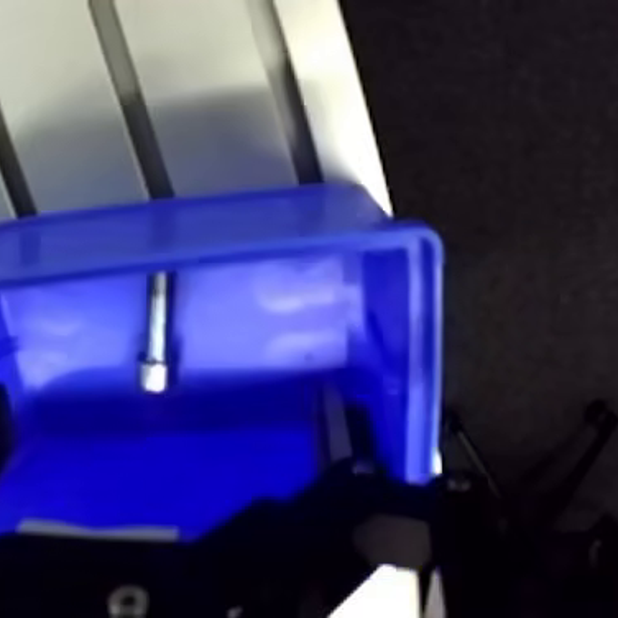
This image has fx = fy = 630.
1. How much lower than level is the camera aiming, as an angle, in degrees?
68°
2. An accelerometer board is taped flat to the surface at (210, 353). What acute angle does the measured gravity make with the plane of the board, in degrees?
89°
